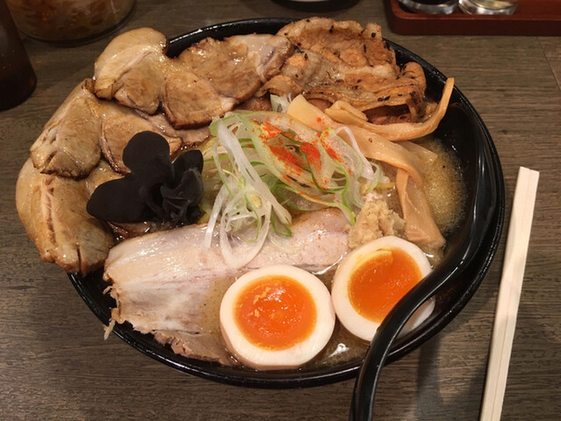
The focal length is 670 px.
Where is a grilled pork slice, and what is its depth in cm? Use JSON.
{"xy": [202, 278], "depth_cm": 31.7}
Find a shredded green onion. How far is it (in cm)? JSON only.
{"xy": [280, 177], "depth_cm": 32.8}
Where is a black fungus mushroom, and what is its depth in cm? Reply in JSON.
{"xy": [152, 185], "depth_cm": 30.5}
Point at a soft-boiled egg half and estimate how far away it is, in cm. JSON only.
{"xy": [276, 317], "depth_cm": 29.8}
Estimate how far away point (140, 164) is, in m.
0.30
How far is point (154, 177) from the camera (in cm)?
30.3
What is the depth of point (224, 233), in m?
0.32
